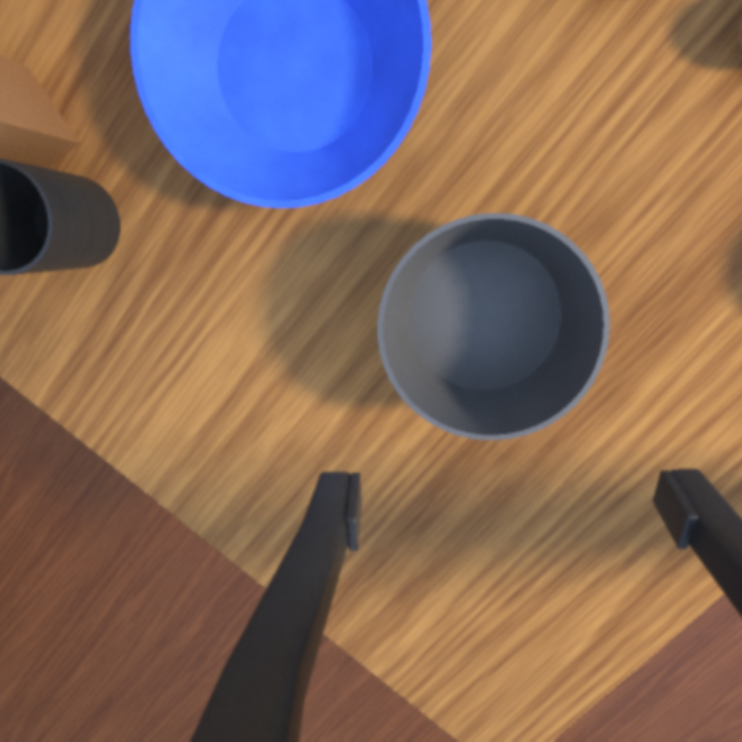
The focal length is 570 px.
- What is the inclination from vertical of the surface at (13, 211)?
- 1 degree
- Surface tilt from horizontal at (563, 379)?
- 81 degrees
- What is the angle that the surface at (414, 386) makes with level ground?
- 82 degrees
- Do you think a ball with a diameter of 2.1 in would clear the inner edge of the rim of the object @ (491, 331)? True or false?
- true
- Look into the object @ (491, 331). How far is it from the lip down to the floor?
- 2.4 in
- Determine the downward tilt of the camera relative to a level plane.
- 75 degrees
